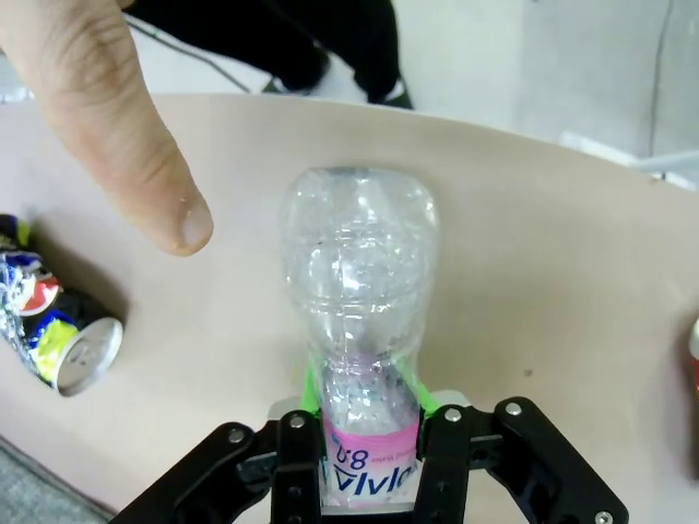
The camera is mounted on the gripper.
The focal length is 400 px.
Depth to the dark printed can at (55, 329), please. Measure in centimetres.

14.6cm.

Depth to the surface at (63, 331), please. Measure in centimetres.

14.7cm.

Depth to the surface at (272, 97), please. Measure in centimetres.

15.6cm.

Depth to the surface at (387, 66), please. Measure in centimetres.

71.2cm.

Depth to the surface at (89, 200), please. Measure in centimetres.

18.1cm.

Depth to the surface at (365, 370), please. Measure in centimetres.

11.8cm.

